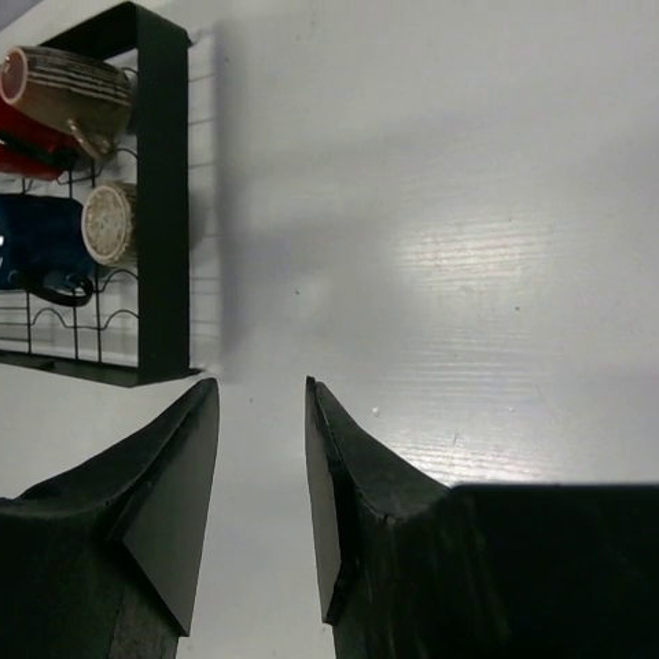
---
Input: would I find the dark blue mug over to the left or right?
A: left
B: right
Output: A
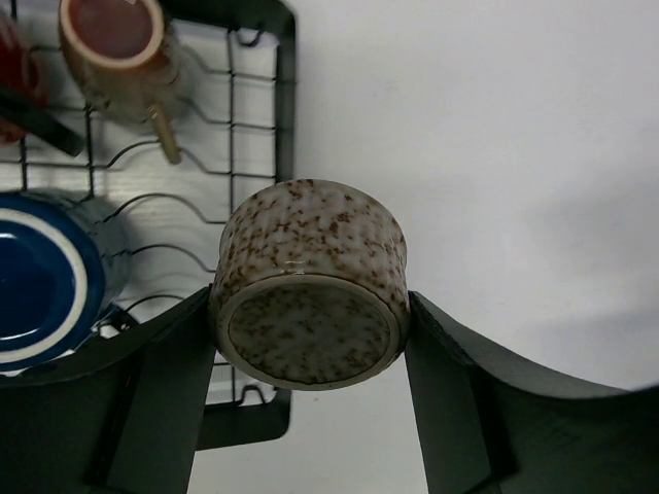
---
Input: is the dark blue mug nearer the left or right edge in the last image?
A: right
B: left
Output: B
